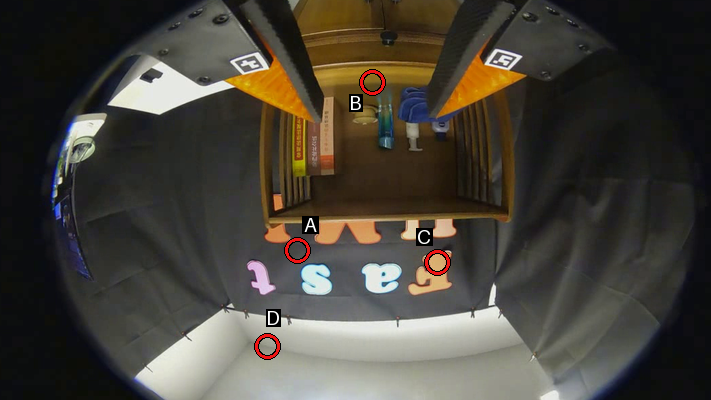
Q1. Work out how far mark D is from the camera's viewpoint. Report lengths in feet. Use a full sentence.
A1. Along the camera's viewing axis, mark D is 6.6 ft out.

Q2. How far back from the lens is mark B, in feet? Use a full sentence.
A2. The z-distance from the camera to mark B is 1.8 ft.

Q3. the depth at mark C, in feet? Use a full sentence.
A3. In this image, the depth of mark C is roughly 4.3 ft.

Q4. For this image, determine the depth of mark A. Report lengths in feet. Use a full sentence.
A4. Mark A is at a depth of 4.3 ft.

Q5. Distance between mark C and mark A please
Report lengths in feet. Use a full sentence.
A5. The real-world distance between mark C and mark A is approximately 2.9 ft.

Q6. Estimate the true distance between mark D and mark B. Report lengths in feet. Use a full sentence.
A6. From mark D to mark B it is 10.2 ft.

